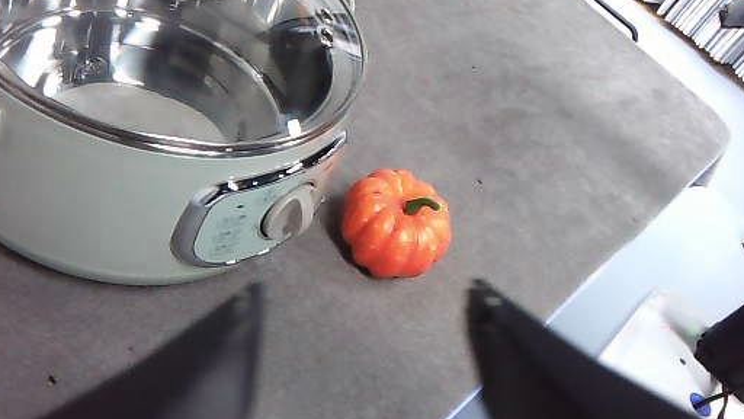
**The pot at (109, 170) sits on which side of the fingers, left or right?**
left

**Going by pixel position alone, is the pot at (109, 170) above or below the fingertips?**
above

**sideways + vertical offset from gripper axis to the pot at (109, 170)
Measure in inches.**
left 4.8, down 1.5

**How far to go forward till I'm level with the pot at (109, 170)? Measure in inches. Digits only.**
7.1

